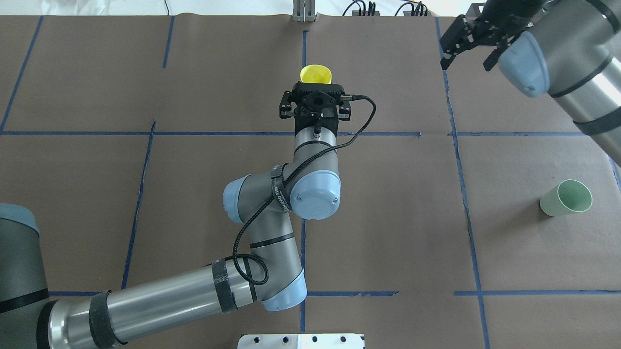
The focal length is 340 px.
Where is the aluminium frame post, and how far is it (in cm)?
(303, 10), 99.1 cm
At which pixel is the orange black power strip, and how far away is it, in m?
(356, 8), 1.141 m
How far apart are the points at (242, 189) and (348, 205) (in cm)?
34.7
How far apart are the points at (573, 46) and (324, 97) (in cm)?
32.6
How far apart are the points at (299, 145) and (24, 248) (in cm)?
41.8
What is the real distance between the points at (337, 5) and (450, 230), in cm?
86.2
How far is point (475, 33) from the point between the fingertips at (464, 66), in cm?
9.4
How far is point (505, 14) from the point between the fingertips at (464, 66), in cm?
14.3
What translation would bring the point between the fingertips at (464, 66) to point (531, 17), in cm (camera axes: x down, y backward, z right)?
-3.2, 13.4, 4.0
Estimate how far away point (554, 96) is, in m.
0.44
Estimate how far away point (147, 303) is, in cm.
48.1
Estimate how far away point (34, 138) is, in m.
0.89
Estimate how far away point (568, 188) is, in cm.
79.6
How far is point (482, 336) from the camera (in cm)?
73.0
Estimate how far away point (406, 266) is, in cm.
78.2
